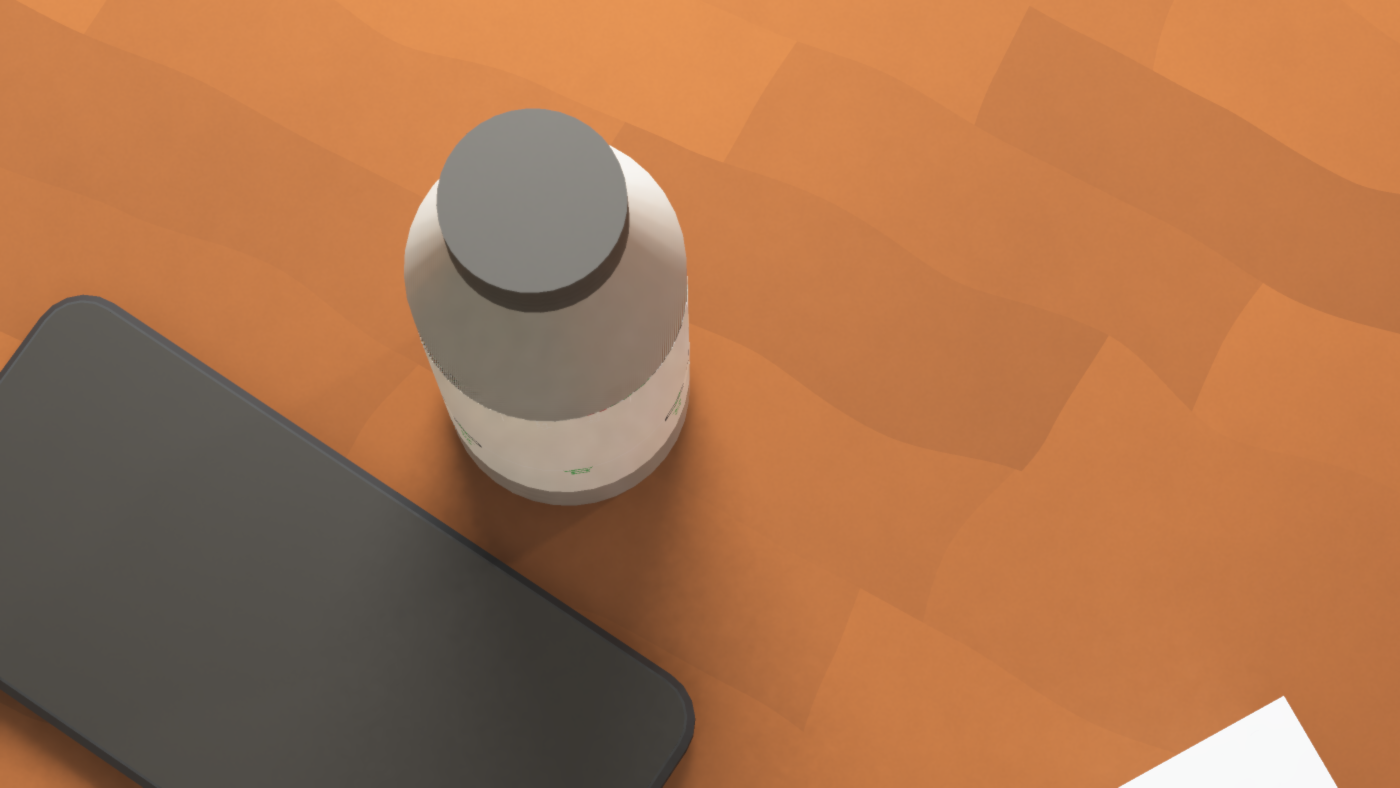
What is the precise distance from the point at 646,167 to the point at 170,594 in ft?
0.417

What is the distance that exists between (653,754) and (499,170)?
151 millimetres

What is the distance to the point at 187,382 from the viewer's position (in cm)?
62.0

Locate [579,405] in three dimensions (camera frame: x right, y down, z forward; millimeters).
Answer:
(-20, 2, 536)

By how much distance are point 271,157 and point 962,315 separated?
142mm

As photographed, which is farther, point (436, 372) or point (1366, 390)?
point (1366, 390)

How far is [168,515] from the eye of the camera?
61.5 cm

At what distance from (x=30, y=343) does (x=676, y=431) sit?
0.420ft

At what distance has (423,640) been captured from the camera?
60.9 cm

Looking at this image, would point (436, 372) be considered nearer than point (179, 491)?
Yes

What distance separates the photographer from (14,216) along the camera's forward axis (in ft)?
2.087

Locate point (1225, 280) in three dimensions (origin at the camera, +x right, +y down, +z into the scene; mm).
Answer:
(105, -23, 633)

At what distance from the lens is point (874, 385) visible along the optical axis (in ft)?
2.061

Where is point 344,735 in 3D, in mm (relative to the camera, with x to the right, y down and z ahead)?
(-68, 65, 605)

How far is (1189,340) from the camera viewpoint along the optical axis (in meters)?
0.630

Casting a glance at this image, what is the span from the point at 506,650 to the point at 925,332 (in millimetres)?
105

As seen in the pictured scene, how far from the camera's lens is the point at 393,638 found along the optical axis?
0.609 m

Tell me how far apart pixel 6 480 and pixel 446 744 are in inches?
3.95

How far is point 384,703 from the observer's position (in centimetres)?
60.7

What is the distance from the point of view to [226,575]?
0.612 m
